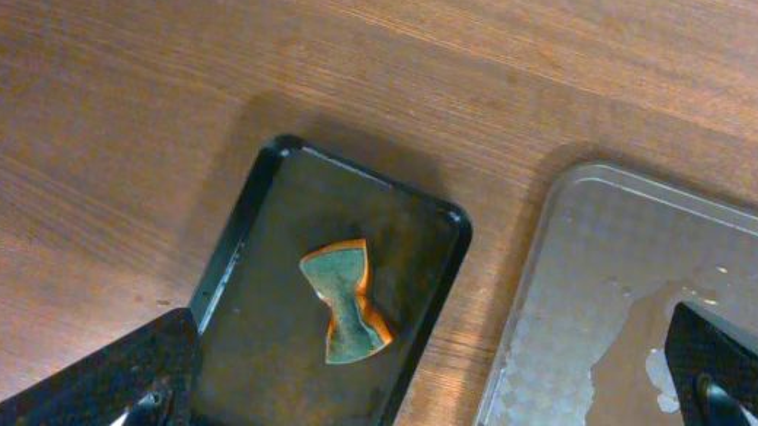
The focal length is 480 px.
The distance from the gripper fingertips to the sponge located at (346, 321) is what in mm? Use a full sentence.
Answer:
The sponge located at (346, 321) sits 317 mm from the gripper's fingertips.
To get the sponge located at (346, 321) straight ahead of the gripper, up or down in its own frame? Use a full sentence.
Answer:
To aim directly at the sponge located at (346, 321), the end effector must shift, in its own frame, down.
